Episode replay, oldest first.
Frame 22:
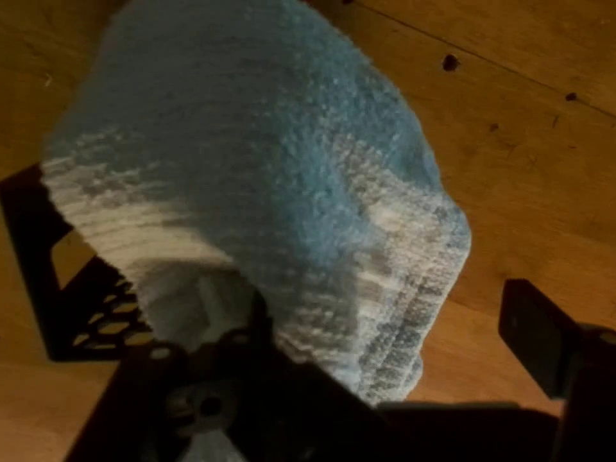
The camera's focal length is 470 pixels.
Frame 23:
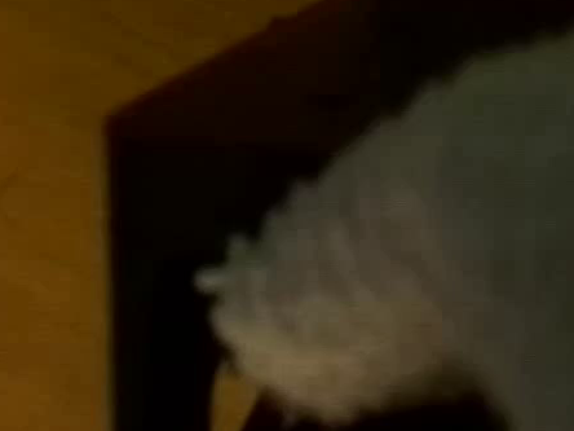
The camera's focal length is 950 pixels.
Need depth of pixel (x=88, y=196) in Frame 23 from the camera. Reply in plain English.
From where the picture was taken, pixel (x=88, y=196) in Frame 23 is about 24.0 centimetres away.

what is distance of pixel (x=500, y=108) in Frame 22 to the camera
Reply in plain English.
Relative to the camera, pixel (x=500, y=108) in Frame 22 sits at a depth of 28.5 centimetres.

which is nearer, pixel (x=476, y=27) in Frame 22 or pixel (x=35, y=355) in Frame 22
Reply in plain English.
Comparing pixel (x=476, y=27) in Frame 22 with pixel (x=35, y=355) in Frame 22, the nearer to the camera is pixel (x=476, y=27) in Frame 22.

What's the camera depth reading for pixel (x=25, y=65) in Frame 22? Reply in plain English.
From the lens, pixel (x=25, y=65) in Frame 22 is about 27.3 centimetres away.

